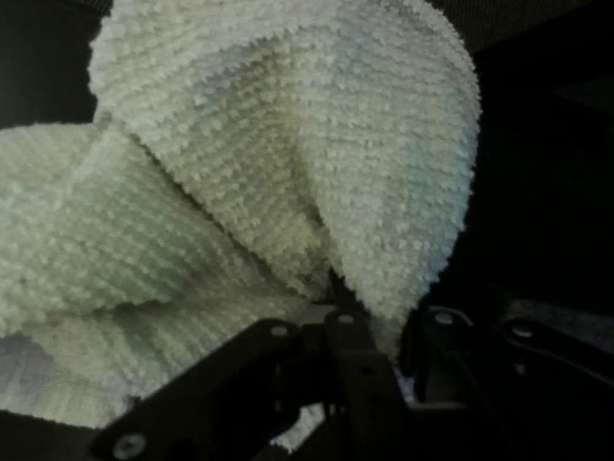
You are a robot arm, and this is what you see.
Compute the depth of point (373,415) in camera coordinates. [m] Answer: ~0.084 m
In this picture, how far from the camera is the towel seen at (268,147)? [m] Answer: ~0.146 m
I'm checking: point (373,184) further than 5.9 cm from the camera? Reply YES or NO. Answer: YES
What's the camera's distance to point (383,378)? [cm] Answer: ~9.5 cm
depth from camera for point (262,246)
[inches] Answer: ~6.0 in
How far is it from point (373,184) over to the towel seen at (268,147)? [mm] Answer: ~35 mm
